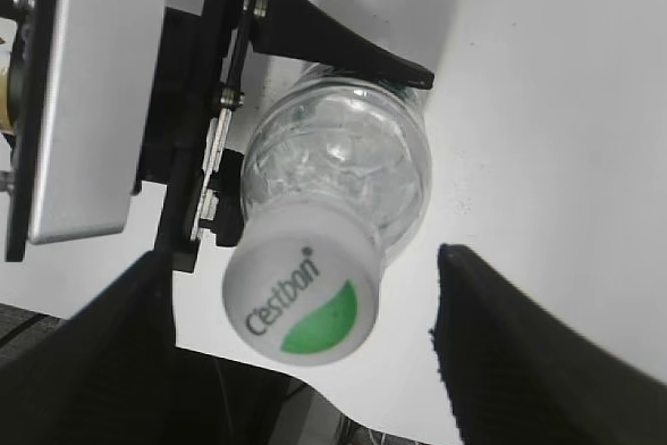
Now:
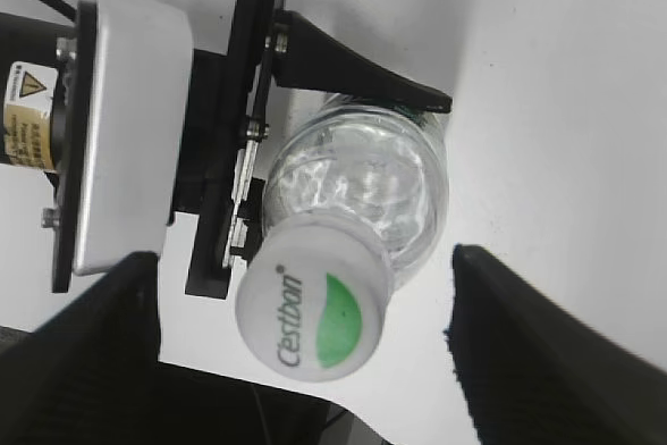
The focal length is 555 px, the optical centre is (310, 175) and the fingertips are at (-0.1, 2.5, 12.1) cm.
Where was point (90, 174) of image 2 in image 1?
[48, 135]
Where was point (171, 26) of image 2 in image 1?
out of view
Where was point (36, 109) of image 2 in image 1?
out of view
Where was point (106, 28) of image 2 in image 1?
out of view
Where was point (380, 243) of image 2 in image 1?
[370, 223]
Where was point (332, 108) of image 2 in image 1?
[314, 80]
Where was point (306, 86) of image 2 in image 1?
[286, 54]
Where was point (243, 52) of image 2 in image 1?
[219, 14]
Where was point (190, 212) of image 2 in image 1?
[157, 182]
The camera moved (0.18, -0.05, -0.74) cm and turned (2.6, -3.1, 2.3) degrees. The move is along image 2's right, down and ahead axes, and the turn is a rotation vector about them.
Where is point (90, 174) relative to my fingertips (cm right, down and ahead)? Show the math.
Same point in image 1: (48, 135)
Lens distortion: small
Corrected for the turn = (48, 135) rotated by (-2.6, 3.1, -2.3) degrees = (83, 171)
Shift in x = 83 - 90 = -7 px, too small to triangulate
Estimated depth: about 13.4 cm
Right of the camera = (x - centre x) * depth / focal length = (90 - 310) * 13.4 / 555 = -5.3 cm
Down from the camera = (y - centre y) * depth / focal length = (174 - 175) * 13.4 / 555 = 0.0 cm
Offset = (right, down, depth) - fingertips = (-5.3, 0.0, 13.4) - (-0.1, 2.5, 12.1) = (-5.2, -2.5, 1.3) cm
Would closing now pinch that exact spot? no
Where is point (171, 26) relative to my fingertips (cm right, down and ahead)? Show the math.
Same point in image 1: out of view, so can't triangulate
Estimated depth: about 13.3 cm
Right of the camera = (x - centre x) * depth / focal length = (171 - 310) * 13.3 / 555 = -3.3 cm
Down from the camera = (y - centre y) * depth / focal length = (26 - 175) * 13.3 / 555 = -3.6 cm
Offset = (right, down, depth) - fingertips = (-3.3, -3.6, 13.3) - (-0.1, 2.5, 12.1) = (-3.2, -6.1, 1.2) cm
Would closing now pinch that exact spot? no
